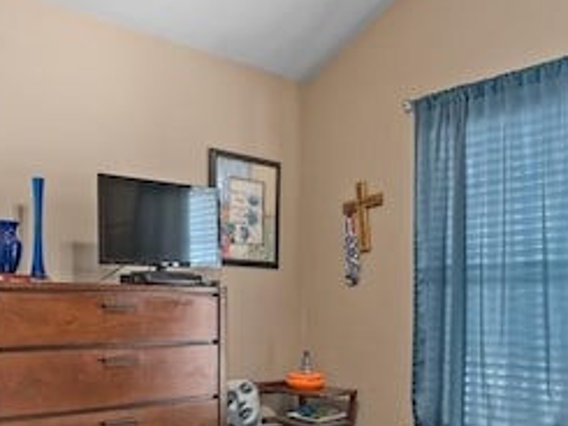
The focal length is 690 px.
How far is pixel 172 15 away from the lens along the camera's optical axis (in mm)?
3198

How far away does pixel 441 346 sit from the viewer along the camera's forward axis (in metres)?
2.94

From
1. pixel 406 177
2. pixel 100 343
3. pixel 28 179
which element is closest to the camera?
pixel 100 343

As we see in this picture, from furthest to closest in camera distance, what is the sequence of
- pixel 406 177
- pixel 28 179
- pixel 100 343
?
pixel 406 177, pixel 28 179, pixel 100 343

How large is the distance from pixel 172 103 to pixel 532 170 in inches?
63.9

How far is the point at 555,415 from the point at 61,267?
2.05m

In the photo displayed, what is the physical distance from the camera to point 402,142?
3354 millimetres

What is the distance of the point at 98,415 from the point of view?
7.61ft

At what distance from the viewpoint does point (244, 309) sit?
136 inches

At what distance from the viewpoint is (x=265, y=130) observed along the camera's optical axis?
12.2 ft

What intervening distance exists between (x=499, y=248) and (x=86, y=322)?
5.42 ft

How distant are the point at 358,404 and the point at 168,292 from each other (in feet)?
4.24

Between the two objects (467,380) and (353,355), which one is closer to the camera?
(467,380)

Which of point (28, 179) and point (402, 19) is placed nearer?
point (28, 179)

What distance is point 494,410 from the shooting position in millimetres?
2735

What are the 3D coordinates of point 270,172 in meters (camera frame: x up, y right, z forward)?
(0.20, -0.07, 3.69)

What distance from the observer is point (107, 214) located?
2.62 meters

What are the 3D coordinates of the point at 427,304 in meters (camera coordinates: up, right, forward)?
(-0.42, 0.64, 3.04)

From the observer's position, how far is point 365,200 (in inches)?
135

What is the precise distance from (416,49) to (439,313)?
49.4 inches

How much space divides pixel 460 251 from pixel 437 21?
3.54 feet

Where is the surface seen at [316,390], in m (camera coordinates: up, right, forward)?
(-0.89, 0.16, 3.33)
